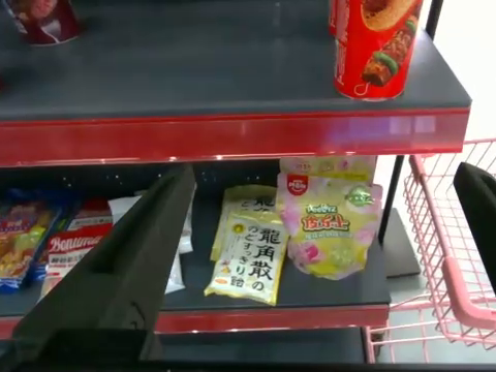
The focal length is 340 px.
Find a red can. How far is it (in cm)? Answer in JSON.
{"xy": [374, 47], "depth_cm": 25.9}
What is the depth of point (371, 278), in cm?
63.6
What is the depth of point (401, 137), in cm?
30.4
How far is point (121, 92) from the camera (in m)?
0.32
